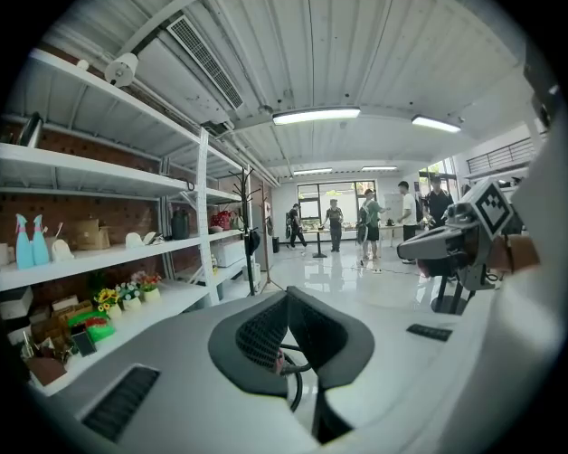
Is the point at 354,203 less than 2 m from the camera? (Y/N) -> N
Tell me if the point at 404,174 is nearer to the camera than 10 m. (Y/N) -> Y
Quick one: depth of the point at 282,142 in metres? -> 2.86
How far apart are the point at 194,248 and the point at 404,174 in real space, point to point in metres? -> 7.59
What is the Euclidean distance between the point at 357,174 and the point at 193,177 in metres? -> 5.50
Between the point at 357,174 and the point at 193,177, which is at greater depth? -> point at 357,174
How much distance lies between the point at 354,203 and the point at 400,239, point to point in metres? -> 2.51
